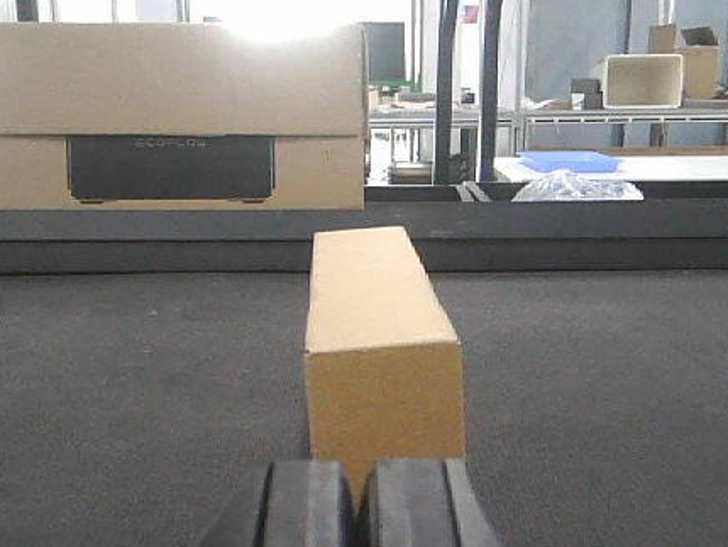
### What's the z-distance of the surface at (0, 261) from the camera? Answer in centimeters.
102.4 centimetres

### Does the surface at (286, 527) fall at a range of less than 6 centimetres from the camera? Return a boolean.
false

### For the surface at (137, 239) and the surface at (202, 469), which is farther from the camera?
the surface at (137, 239)

